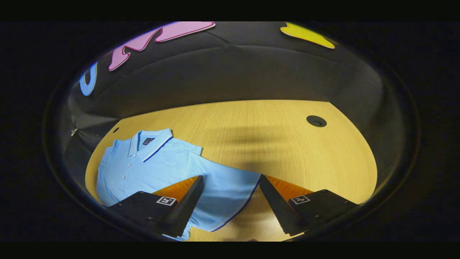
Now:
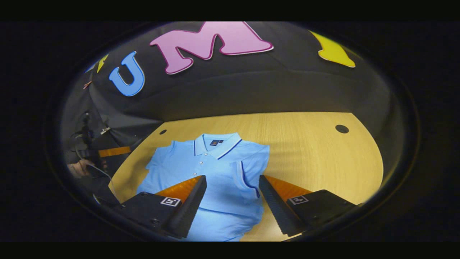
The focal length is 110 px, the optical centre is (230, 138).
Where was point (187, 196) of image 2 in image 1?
on the gripper
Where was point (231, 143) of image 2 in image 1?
[160, 142]
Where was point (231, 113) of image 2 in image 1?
[177, 103]
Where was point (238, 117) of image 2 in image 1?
[183, 107]
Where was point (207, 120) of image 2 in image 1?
[155, 113]
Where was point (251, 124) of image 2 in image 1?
[194, 114]
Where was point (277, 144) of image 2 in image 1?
[219, 139]
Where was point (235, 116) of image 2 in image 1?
[181, 106]
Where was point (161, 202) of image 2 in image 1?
on the gripper
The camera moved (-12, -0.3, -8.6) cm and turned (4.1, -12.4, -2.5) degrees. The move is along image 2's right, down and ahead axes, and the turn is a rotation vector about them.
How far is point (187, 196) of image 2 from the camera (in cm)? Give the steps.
Match in image 1: it moves with the camera, so can't triangulate
Depth by eye ~ 8.4 cm
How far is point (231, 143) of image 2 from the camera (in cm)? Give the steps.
Match in image 1: (160, 142)
Lens distortion: too large to triangulate
Depth by eye ~ 34.7 cm
